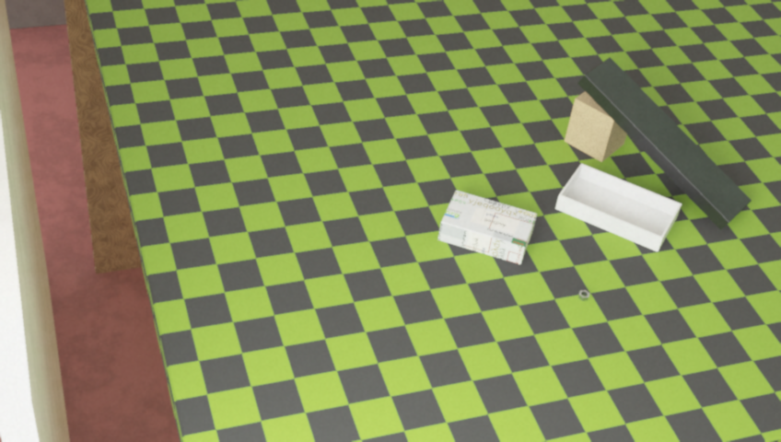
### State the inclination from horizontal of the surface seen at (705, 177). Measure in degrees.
roughly 22 deg

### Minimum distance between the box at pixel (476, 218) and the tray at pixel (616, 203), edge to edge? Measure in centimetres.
roughly 4.8 centimetres

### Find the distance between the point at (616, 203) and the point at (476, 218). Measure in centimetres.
roughly 17.5 centimetres

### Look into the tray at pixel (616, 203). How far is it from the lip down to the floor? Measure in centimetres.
roughly 1.8 centimetres

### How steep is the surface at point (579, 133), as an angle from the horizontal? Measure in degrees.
roughly 90 deg

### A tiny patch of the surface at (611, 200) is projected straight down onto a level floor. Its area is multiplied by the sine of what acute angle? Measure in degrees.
roughly 90 deg

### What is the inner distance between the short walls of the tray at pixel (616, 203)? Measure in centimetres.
roughly 11.2 centimetres

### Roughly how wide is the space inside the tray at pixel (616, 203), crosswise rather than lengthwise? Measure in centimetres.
roughly 6.1 centimetres

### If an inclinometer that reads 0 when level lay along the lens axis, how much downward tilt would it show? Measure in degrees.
roughly 42 deg

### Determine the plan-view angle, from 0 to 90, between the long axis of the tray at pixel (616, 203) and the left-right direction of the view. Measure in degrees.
roughly 29 deg

